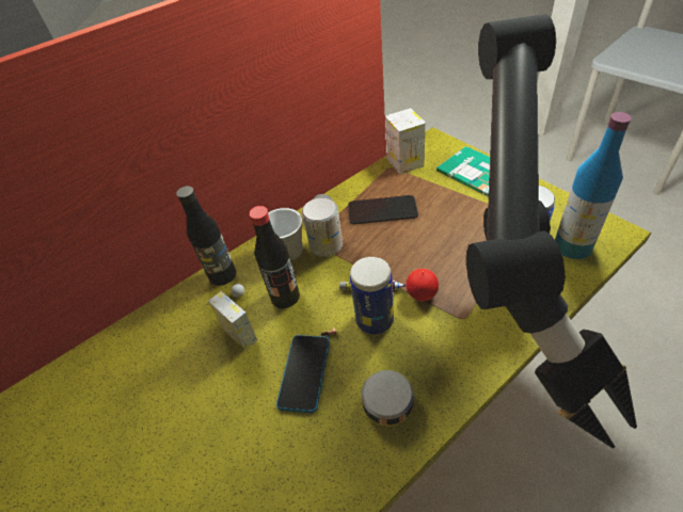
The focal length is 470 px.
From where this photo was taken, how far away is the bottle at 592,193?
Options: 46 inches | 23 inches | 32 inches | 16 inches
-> 32 inches
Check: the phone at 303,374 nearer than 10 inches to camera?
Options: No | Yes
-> No
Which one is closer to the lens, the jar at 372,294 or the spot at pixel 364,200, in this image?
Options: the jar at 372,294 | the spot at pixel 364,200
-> the jar at 372,294
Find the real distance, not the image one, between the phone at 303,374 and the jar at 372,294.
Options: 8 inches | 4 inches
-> 8 inches
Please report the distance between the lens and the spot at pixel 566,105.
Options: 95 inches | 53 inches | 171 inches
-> 95 inches
